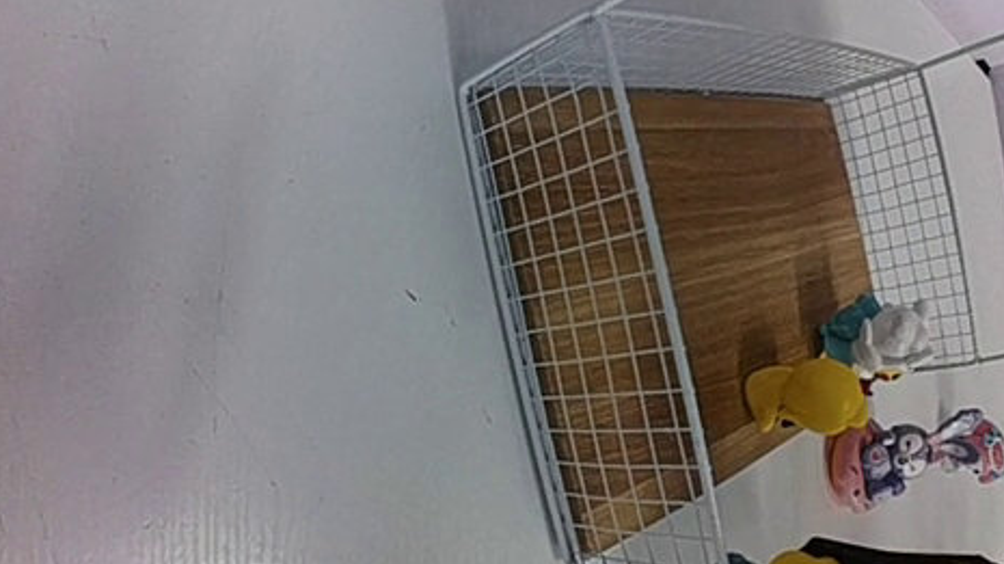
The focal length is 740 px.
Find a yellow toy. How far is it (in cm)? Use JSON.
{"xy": [815, 394], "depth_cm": 33.6}
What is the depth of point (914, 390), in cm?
53.7
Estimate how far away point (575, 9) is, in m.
0.34
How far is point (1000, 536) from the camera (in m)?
0.66
